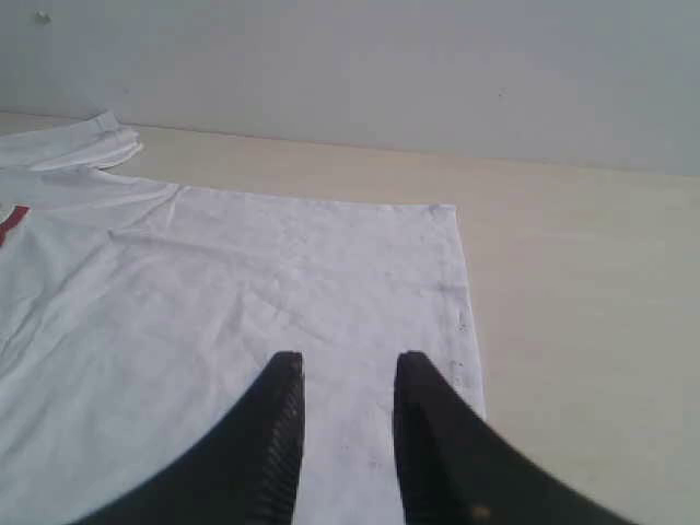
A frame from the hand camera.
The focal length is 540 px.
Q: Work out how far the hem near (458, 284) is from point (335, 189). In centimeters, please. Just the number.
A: 19.1
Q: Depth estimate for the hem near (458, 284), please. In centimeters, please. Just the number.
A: 45.3
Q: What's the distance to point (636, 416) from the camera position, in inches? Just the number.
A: 13.8
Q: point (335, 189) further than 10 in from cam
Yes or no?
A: Yes.
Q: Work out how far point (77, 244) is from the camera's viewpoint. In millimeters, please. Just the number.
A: 470
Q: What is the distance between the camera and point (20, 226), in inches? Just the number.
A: 19.2
